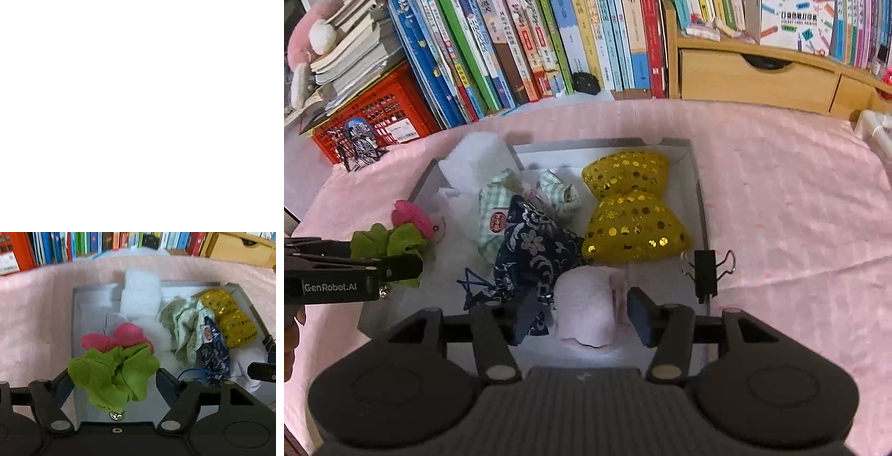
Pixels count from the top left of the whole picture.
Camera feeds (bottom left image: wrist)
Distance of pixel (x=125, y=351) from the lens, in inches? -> It's 6.2 inches away.
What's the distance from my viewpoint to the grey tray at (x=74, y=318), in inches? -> 8.8 inches or so.
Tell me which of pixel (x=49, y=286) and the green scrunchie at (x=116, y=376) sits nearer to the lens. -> The nearer one is the green scrunchie at (x=116, y=376).
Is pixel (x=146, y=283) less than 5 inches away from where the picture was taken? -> no
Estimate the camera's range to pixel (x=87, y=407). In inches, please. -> Roughly 7.6 inches.
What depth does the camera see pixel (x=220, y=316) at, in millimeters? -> Roughly 266 millimeters.
